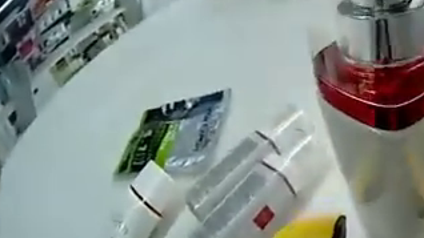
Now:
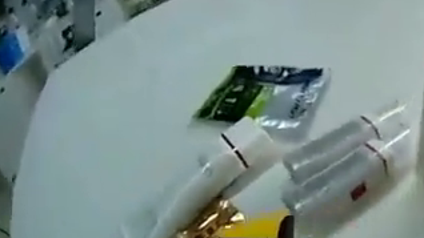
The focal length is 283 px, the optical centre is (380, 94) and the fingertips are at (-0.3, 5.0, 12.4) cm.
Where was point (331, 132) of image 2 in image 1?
[225, 157]
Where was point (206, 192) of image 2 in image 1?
out of view
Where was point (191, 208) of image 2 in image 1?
out of view
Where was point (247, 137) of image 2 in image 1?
[151, 184]
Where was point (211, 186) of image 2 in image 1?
out of view
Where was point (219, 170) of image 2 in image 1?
[134, 226]
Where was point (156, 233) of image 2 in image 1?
out of view
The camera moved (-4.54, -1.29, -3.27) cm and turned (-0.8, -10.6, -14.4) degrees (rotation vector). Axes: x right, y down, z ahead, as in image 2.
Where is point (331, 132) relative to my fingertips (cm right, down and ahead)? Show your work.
In image 1: (225, 157)
Lens distortion: too large to triangulate
Depth ≈ 24.0 cm
Right of the camera = (x - centre x) · depth / focal length = (331 - 380) · 24.0 / 283 = -4.2 cm
Down from the camera = (y - centre y) · depth / focal length = (132 - 94) · 24.0 / 283 = 3.2 cm
Offset = (right, down, depth) - fingertips = (-4.2, 3.2, 24.0) - (-0.3, 5.0, 12.4) = (-3.9, -1.8, 11.6) cm
If I closed now, would that point be between the fingertips? no
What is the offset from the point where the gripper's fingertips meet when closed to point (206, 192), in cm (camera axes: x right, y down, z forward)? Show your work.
In image 1: out of view, so can't triangulate
Depth ≈ 19.8 cm
Right of the camera ≈ -15.0 cm
Down from the camera ≈ 8.4 cm
Offset = (right, down, depth) - fingertips = (-15.0, 8.4, 19.8) - (-0.3, 5.0, 12.4) = (-14.7, 3.4, 7.4) cm
If I closed now, would that point be between the fingertips? no
